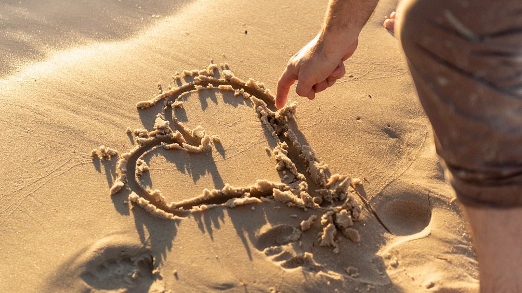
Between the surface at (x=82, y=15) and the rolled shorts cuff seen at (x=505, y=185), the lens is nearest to the rolled shorts cuff seen at (x=505, y=185).
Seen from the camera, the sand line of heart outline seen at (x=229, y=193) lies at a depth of 132 cm.
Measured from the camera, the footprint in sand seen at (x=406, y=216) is 134 cm away.
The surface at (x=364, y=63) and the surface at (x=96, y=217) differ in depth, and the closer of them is the surface at (x=96, y=217).
